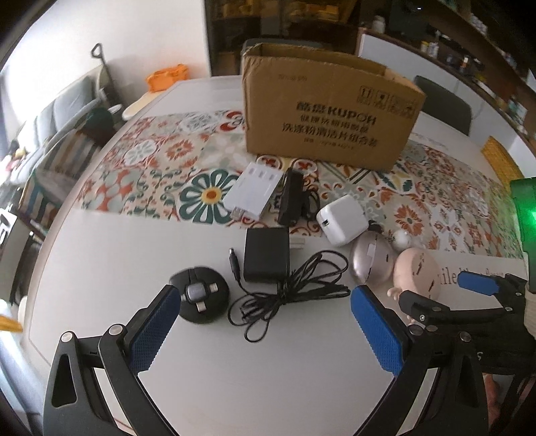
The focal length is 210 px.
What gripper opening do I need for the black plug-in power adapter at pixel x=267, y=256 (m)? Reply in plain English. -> The black plug-in power adapter at pixel x=267, y=256 measures 0.040 m across.
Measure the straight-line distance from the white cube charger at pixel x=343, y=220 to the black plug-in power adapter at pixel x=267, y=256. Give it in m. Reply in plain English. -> The distance separating the white cube charger at pixel x=343, y=220 and the black plug-in power adapter at pixel x=267, y=256 is roughly 0.085 m.
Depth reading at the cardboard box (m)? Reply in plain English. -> The depth of the cardboard box is 0.209 m.
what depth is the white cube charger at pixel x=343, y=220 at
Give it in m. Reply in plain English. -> The distance between the lens and the white cube charger at pixel x=343, y=220 is 0.196 m.
